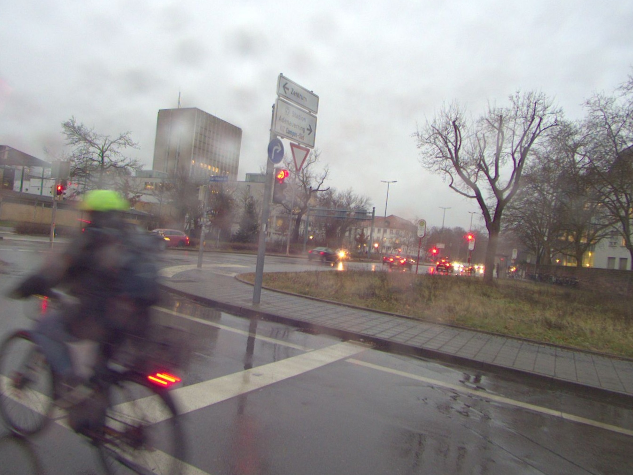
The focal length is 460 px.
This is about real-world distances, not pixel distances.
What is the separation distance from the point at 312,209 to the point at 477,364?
6619cm

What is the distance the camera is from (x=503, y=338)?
10.3m

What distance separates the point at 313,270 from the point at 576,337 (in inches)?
436

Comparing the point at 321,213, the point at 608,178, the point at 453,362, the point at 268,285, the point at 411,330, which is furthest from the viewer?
the point at 321,213

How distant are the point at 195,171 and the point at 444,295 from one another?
193 feet

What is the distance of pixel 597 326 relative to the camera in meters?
12.4

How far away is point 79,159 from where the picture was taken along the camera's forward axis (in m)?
49.9

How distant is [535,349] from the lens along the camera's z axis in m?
9.38

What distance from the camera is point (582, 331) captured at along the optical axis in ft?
36.9

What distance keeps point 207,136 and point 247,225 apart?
221ft

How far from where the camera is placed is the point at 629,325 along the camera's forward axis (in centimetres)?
1319

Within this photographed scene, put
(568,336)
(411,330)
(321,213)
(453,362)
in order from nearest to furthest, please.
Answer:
1. (453,362)
2. (411,330)
3. (568,336)
4. (321,213)

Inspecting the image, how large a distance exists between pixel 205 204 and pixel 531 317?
38.2 ft

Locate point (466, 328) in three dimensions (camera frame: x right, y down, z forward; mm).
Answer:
(3376, 1994, 10804)

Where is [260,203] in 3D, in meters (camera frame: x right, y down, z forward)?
(-1.39, -0.79, 11.25)

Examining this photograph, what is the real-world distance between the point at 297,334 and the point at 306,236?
65320mm

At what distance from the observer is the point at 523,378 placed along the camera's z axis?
7.58 m

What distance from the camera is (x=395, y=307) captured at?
12410 millimetres

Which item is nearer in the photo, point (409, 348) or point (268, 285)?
point (409, 348)

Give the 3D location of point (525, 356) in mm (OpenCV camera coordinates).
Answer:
(3757, 2082, 8722)

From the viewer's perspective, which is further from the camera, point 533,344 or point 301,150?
point 301,150

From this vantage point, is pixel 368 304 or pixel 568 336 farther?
pixel 368 304

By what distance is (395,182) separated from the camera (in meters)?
74.0
